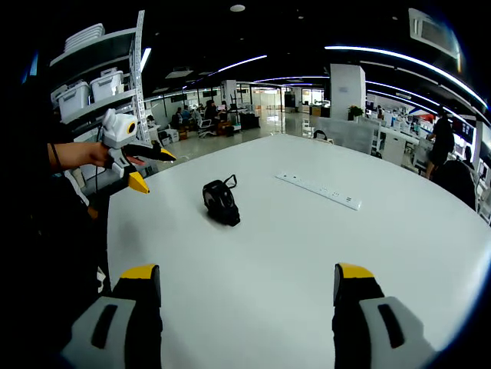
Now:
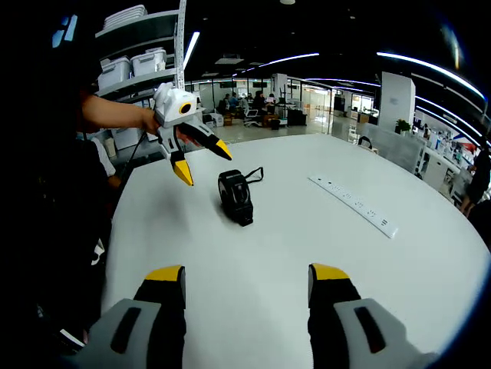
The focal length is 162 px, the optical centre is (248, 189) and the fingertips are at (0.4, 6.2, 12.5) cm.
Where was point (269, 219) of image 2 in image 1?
[253, 218]
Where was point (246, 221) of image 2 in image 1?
[236, 221]
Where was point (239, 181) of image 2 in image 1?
[223, 188]
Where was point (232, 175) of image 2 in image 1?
[216, 185]
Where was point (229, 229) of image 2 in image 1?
[220, 232]
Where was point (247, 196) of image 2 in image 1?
[232, 200]
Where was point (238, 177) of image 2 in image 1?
[221, 186]
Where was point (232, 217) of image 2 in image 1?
[222, 221]
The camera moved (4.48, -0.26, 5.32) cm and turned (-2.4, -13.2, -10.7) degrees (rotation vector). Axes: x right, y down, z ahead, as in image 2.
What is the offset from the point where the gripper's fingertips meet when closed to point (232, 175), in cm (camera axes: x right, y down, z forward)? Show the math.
Same point in image 1: (216, 185)
Lens distortion: small
With the camera's turn undone = (216, 185) rotated by (2.4, 13.2, 10.7) degrees = (255, 176)
Parallax in x = 255 - 232 = 23 px
Pixels from centre = 255 - 248 = 7 px
Depth = (focal length · move right - pixels from centre · move ahead) / parallax = (162 · 4.48 - 7 · 5.32) / 23 = (725.76 - 37.24) / 23 = 688.52 / 23 = 29.9 cm
Right of the camera = (x - centre x) · depth / focal length = (232 - 248) · 29.9 / 162 = -3.0 cm
Down from the camera = (y - centre y) · depth / focal length = (175 - 189) · 29.9 / 162 = -2.6 cm
Offset = (right, down, depth) - fingertips = (-3.0, -2.6, 29.9) - (0.4, 6.2, 12.5) = (-3.4, -8.8, 17.4) cm
Is that point where the fingertips would close? no
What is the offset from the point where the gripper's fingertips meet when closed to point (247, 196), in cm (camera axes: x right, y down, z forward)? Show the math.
Same point in image 1: (232, 200)
Lens distortion: small
With the camera's turn undone = (232, 200) rotated by (2.4, 13.2, 10.7) degrees = (268, 194)
Parallax in x = 268 - 247 = 21 px
Pixels from centre = 268 - 248 = 20 px
Depth = (focal length · move right - pixels from centre · move ahead) / parallax = (162 · 4.48 - 20 · 5.32) / 21 = (725.76 - 106.4) / 21 = 619.36 / 21 = 29.5 cm
Right of the camera = (x - centre x) · depth / focal length = (247 - 248) · 29.5 / 162 = -0.2 cm
Down from the camera = (y - centre y) · depth / focal length = (196 - 189) · 29.5 / 162 = 1.3 cm
Offset = (right, down, depth) - fingertips = (-0.2, 1.3, 29.5) - (0.4, 6.2, 12.5) = (-0.6, -4.9, 17.0) cm
Is that point where the fingertips would close? no
